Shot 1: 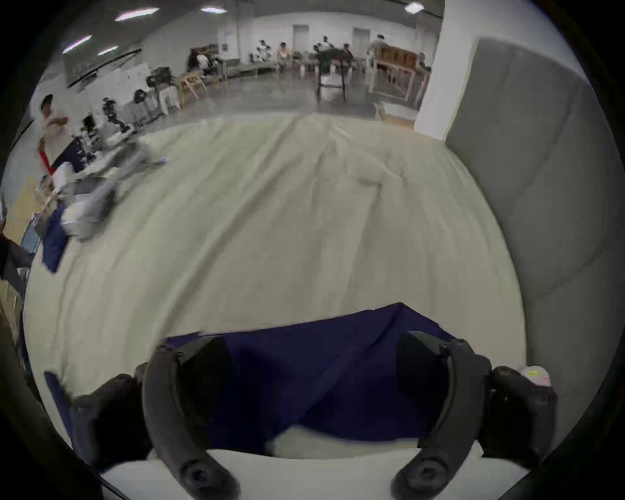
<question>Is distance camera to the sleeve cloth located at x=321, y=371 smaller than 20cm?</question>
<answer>yep</answer>
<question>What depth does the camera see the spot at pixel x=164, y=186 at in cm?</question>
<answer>24.6cm</answer>
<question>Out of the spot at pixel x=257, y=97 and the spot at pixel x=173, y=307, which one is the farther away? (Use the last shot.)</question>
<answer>the spot at pixel x=257, y=97</answer>
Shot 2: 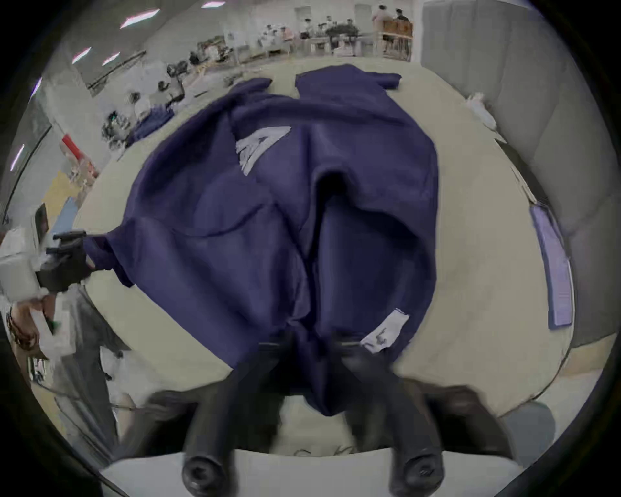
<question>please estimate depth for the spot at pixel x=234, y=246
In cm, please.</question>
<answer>14.0cm</answer>
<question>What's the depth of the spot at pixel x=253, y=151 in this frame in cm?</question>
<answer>18.3cm</answer>
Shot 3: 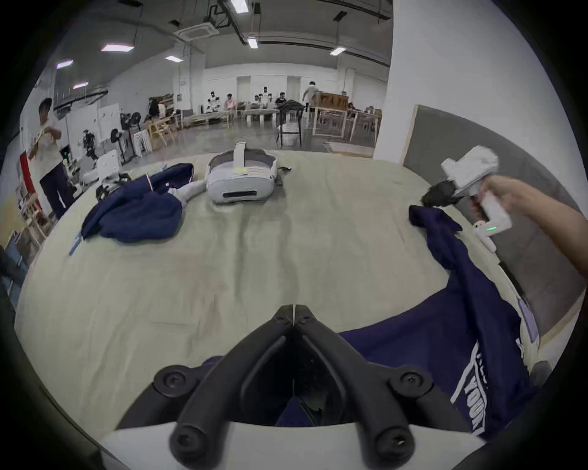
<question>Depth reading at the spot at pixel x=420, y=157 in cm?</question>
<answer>70.1cm</answer>
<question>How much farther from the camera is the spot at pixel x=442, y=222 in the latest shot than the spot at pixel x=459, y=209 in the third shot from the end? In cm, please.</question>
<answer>9.5cm</answer>
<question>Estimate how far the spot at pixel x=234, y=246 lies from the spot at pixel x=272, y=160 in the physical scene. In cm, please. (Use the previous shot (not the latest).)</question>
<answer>9.4cm</answer>
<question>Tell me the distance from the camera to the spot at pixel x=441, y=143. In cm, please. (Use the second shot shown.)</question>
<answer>17.2cm</answer>
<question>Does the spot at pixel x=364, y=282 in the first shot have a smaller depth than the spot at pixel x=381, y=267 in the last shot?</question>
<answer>yep</answer>
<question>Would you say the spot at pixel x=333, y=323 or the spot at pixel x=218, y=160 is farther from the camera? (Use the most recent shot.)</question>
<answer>the spot at pixel x=218, y=160</answer>
